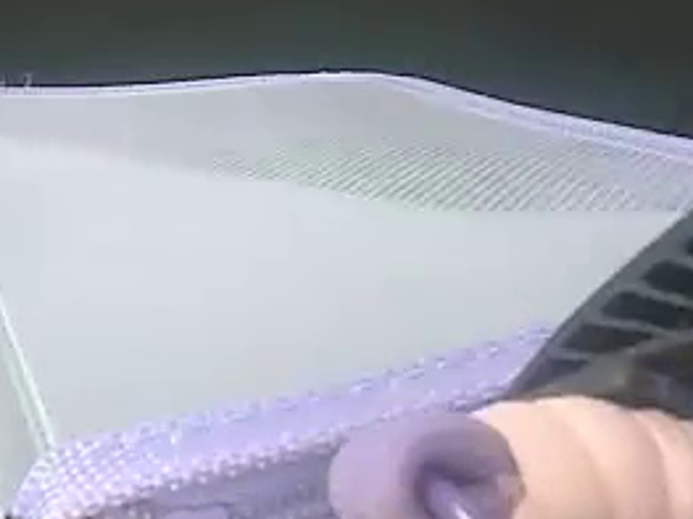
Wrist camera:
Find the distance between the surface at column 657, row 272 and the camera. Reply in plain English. Close to 12.7 cm.
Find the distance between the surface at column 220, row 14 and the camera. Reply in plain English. Close to 40.4 cm.
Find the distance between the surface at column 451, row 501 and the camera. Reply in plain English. Close to 10.8 cm.
